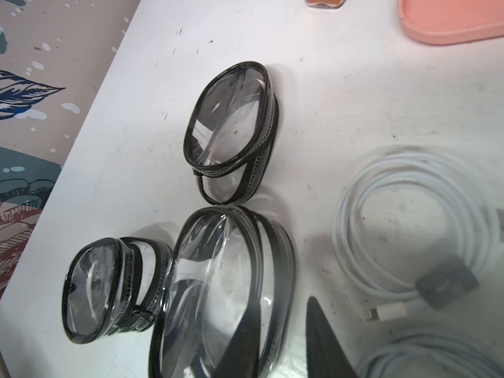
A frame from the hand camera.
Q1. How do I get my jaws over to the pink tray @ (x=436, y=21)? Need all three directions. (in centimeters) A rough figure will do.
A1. Right by 10 cm / up by 12 cm / forward by 11 cm

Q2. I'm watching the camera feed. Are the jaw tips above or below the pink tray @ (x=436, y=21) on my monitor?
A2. Below

